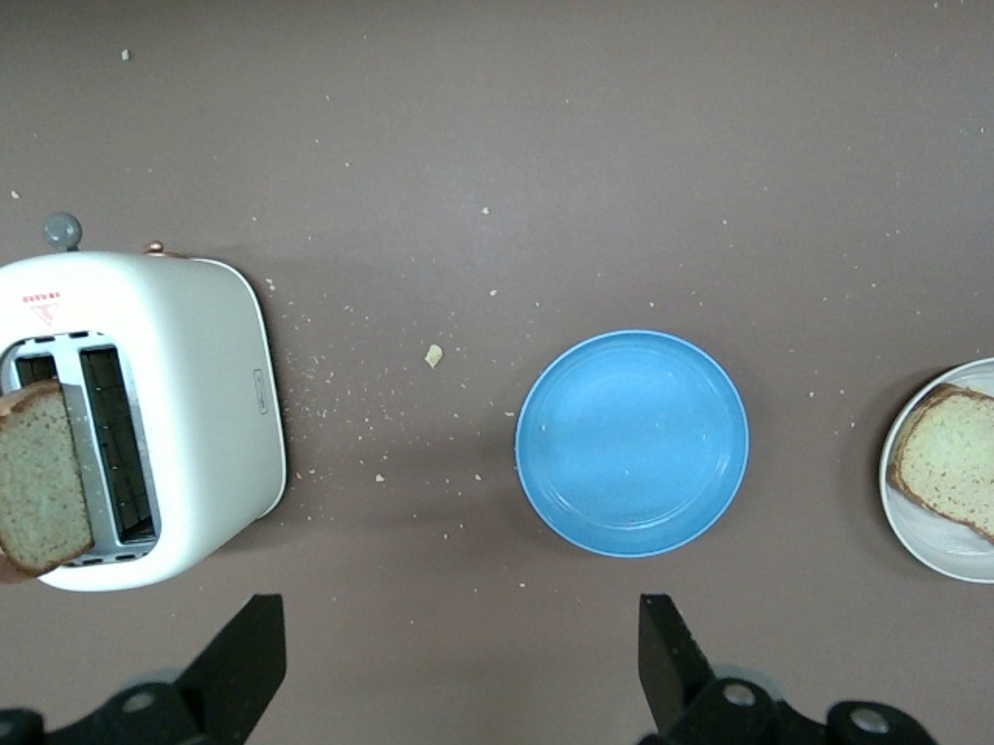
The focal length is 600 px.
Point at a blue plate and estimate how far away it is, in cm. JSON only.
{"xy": [632, 427], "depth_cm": 53.0}
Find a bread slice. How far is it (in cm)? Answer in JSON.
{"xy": [47, 531], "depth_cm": 35.6}
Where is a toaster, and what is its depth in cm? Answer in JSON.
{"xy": [152, 342], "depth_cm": 37.4}
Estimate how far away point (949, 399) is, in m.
0.50
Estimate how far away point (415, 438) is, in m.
0.54
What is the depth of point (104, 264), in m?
0.37
